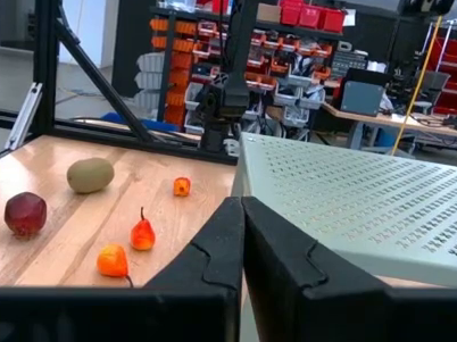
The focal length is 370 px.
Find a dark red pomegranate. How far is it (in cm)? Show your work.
Location: (25, 209)
Edges: (25, 192), (25, 239)
Apparent span = 239 - 192 = 47 px
Real span ~ 5.2 cm
Distance = focal length * real span / apparent span = 370 * 5.2 / 47 = 40.9 cm
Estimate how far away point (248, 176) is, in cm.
28.8
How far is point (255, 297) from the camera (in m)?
0.085
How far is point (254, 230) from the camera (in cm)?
8.3
